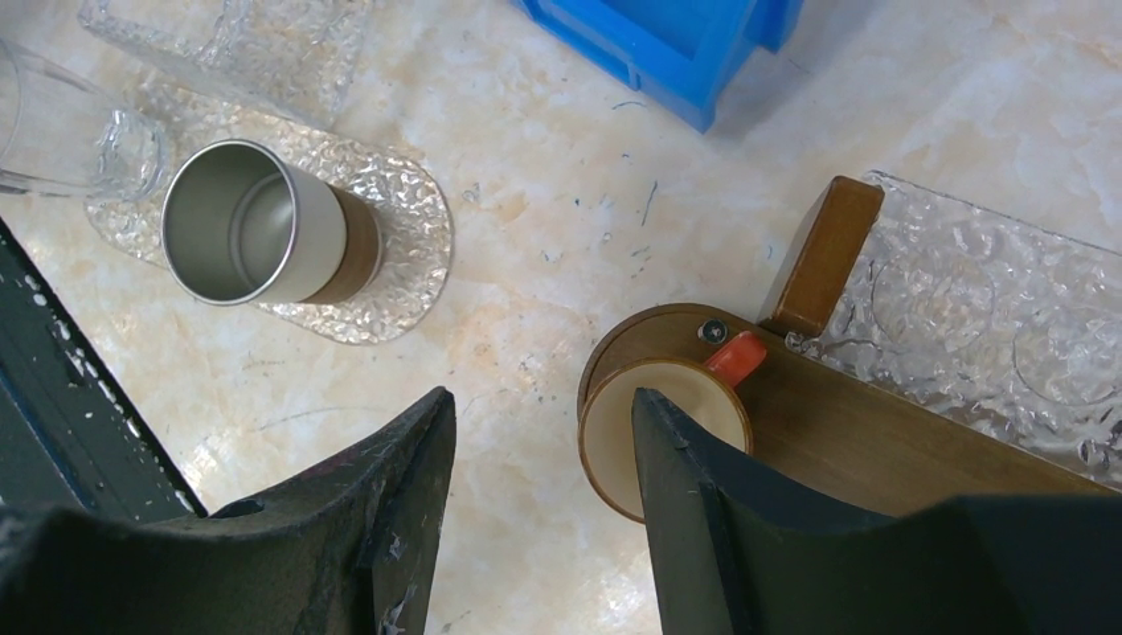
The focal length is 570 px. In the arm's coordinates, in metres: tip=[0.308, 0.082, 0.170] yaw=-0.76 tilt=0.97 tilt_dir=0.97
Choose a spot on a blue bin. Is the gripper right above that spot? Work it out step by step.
Blue bin: at (625, 27)
Where the gripper would land: (594, 389)
Gap right in the picture ≈ 0.011 m
Gap up in the picture ≈ 0.158 m
Picture right, in the arm's axes = (cos(yaw), sin(yaw)) = (cos(-0.76), sin(-0.76)) = (0.725, -0.689)
Picture up, in the arm's axes = (-sin(yaw), cos(yaw)) = (0.689, 0.725)
Move = gap right × picture right + gap up × picture up = 0.011 × (0.725, -0.689) + 0.158 × (0.689, 0.725) = (0.117, 0.107) m
Target = tip + move = (0.308, 0.082) + (0.117, 0.107) = (0.425, 0.189) m
Length of the move = √(0.117² + 0.107²) = 0.159 m
Lined up (within 0.02 m)? 0.159 ≥ 0.02, so no
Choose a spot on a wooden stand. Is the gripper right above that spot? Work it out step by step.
Wooden stand: at (859, 443)
Where the gripper would land: (594, 389)
Gap right in the picture ≈ 0.108 m
Gap up in the picture ≈ -0.024 m
Picture right, in the arm's axes = (cos(yaw), sin(yaw)) = (cos(-0.76), sin(-0.76)) = (0.725, -0.689)
Picture up, in the arm's axes = (-sin(yaw), cos(yaw)) = (0.689, 0.725)
Move = gap right × picture right + gap up × picture up = 0.108 × (0.725, -0.689) + (-0.024) × (0.689, 0.725) = (0.062, -0.092) m
Target = tip + move = (0.308, 0.082) + (0.062, -0.092) = (0.370, -0.010) m
Length of the move = √(0.062² + (-0.092)²) = 0.111 m
Lined up (within 0.02 m)? 0.111 ≥ 0.02, so no
